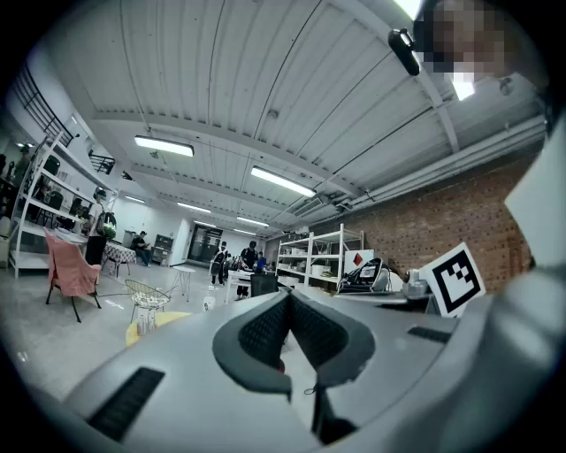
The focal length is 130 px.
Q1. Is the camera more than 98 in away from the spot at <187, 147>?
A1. Nope.

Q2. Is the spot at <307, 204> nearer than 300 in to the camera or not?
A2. Yep.

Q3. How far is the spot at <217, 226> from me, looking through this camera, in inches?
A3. 208.1 in.

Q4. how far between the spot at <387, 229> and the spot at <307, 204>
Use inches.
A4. 74.3 in.

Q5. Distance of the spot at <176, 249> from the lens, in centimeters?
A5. 467.2 cm.

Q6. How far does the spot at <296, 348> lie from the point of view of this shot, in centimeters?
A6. 156.8 cm.

